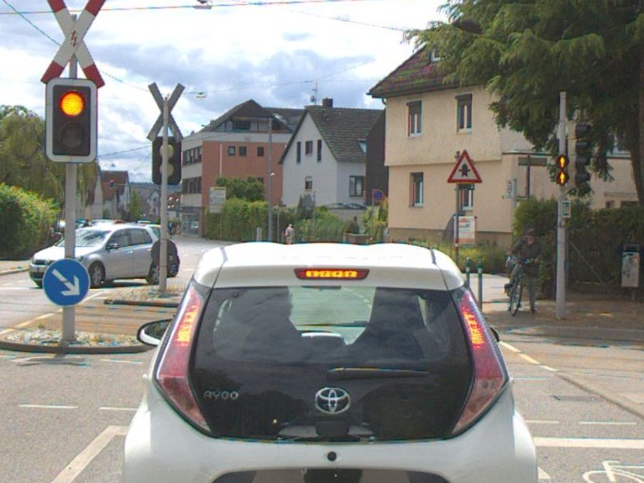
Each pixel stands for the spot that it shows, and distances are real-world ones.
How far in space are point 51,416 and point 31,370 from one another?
345 cm

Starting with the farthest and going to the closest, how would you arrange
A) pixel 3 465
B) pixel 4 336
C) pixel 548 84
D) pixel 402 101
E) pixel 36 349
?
pixel 402 101 > pixel 548 84 > pixel 4 336 > pixel 36 349 > pixel 3 465

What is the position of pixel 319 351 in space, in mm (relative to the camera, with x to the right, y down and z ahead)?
(-12, 475, 6167)

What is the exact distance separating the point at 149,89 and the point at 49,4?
12.9m

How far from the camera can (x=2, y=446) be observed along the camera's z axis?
9.68m

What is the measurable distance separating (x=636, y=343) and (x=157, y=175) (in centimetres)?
1240

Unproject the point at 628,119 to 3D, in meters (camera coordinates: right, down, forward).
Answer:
(6.55, -2.48, 28.88)

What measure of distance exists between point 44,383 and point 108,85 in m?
5.19

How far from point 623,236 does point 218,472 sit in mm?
29888

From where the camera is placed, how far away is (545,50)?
2538 centimetres

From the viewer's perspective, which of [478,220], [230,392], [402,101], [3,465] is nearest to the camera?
[230,392]

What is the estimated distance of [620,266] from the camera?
28342 millimetres

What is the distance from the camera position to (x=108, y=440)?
10.0m

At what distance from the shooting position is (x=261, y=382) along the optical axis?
5064 mm

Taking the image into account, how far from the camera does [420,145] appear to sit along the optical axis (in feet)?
184

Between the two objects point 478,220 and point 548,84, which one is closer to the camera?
point 548,84

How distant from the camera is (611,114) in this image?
2755 centimetres

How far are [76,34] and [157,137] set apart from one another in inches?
494

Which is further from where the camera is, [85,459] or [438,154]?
[438,154]

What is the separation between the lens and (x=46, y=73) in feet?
55.1

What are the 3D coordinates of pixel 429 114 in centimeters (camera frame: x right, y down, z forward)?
(440, -493, 5540)

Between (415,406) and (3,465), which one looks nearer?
(415,406)

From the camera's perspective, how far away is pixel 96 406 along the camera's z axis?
1204cm
